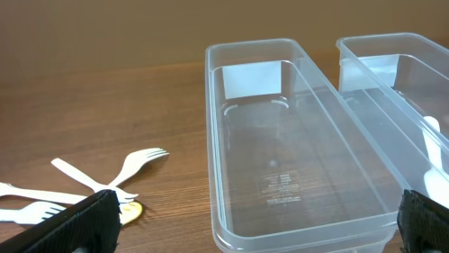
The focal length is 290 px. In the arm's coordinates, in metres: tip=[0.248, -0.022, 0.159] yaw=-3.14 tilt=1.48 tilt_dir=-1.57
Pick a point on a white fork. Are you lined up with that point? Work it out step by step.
White fork: pixel (39, 211)
Spot straight below the gripper: below the picture
Error right in the picture ≈ -0.227 m
Error up in the picture ≈ 0.124 m
Picture right, in the arm's axes = (cos(yaw), sin(yaw)) = (cos(-3.14), sin(-3.14)) = (-1.000, -0.002)
Picture up, in the arm's axes = (-sin(yaw), cos(yaw)) = (0.002, -1.000)
Move = error right · picture right + error up · picture up = -0.227 · (-1.000, -0.002) + 0.124 · (0.002, -1.000) = (0.227, -0.124) m
New position = tip + move = (0.248, -0.022) + (0.227, -0.124) = (0.475, -0.146) m
Distance to move = √(0.227² + (-0.124)²) = 0.259 m
Lined up (within 0.02 m)? 0.259 ≥ 0.02, so no
